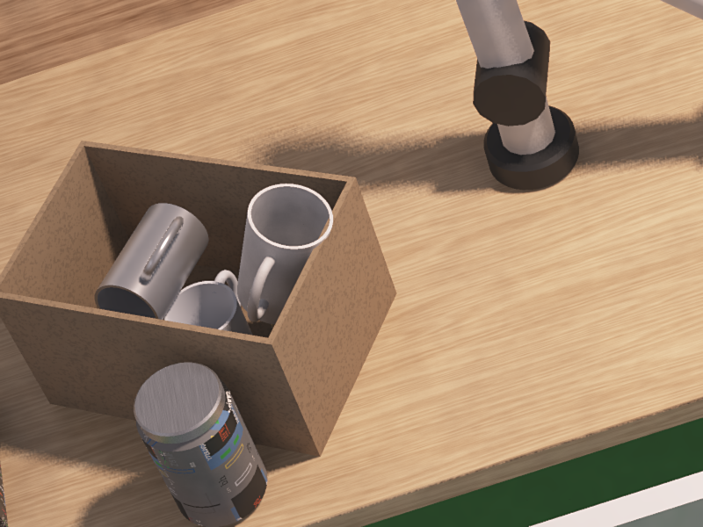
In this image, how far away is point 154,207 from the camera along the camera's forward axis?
80.96 inches

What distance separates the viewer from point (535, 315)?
2049 millimetres

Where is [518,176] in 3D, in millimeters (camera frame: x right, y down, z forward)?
(166, -87, 2140)

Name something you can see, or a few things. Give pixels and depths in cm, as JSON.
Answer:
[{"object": "mug", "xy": [154, 263], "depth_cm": 197.4}]

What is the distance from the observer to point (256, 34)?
2413mm

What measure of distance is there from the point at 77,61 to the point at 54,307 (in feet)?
1.83

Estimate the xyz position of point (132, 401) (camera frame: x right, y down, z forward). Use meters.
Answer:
(-0.210, 0.133, 2.058)

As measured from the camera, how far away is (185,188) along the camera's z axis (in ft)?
6.88

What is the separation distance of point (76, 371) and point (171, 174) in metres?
0.21

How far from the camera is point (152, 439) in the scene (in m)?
1.89

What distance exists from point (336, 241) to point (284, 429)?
7.15 inches

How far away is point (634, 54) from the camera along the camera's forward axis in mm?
2247

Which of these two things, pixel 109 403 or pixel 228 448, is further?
pixel 109 403

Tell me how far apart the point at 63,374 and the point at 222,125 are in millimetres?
392

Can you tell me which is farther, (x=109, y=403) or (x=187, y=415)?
(x=109, y=403)

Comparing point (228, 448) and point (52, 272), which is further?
point (52, 272)

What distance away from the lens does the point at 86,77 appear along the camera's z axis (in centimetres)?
243.6

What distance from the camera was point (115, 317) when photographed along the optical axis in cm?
194.5
